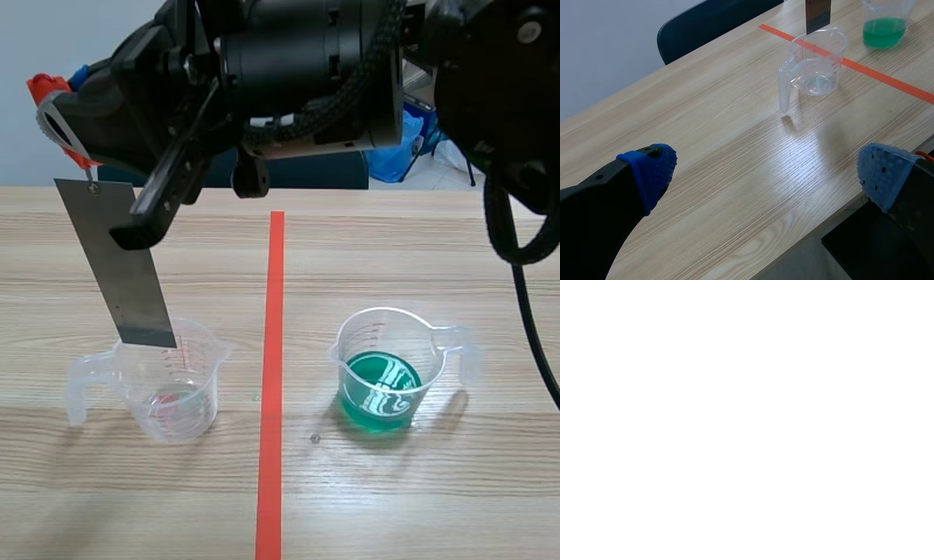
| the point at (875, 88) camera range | 394 millimetres |
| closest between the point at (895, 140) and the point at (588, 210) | the point at (588, 210) |
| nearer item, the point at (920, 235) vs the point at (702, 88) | the point at (920, 235) |
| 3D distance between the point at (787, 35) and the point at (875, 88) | 290 millimetres |
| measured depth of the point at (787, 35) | 585 millimetres |
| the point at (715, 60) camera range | 595 millimetres |
